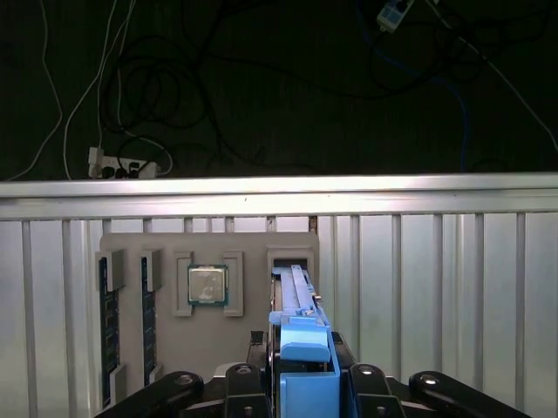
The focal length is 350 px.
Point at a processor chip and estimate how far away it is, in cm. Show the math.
Position in the image: (206, 279)
Edge pixels: (188, 284), (226, 284)
Apparent size = 226 - 188 = 38 px
True size: about 3.4 cm
Depth = focal length * true size / apparent size = 350 * 3.4 / 38 = 31.3 cm
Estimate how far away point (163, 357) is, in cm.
32.7
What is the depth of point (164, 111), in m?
1.167
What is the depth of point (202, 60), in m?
1.159
